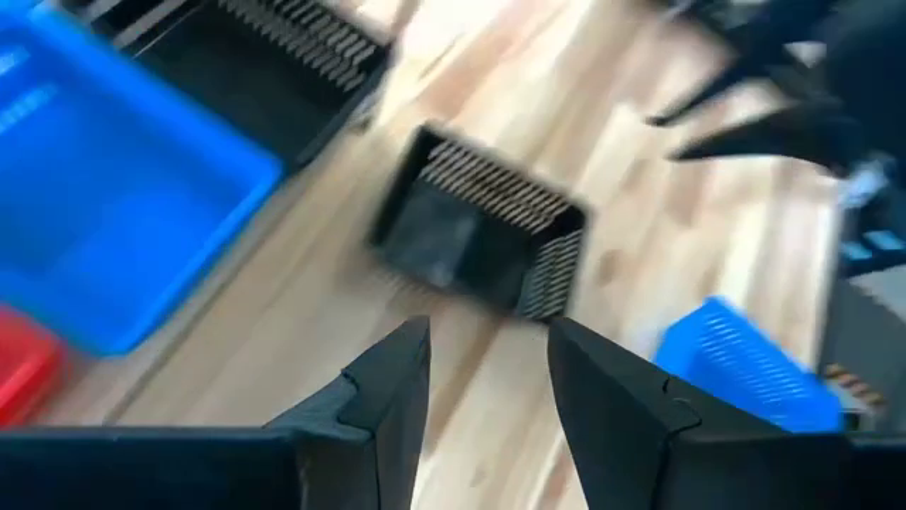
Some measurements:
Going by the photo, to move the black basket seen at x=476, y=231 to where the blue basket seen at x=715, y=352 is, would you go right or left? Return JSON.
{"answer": "right"}

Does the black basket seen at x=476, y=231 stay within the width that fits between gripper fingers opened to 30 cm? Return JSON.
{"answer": true}

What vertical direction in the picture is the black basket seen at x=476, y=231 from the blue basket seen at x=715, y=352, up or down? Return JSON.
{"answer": "up"}

